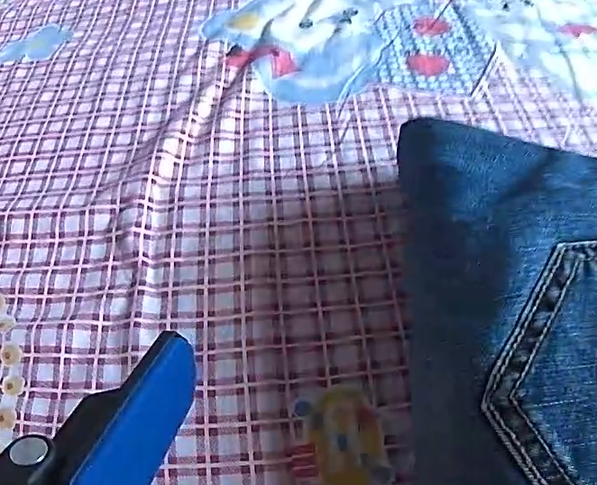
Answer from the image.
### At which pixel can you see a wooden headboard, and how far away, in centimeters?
not found

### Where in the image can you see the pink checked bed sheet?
x=232, y=165

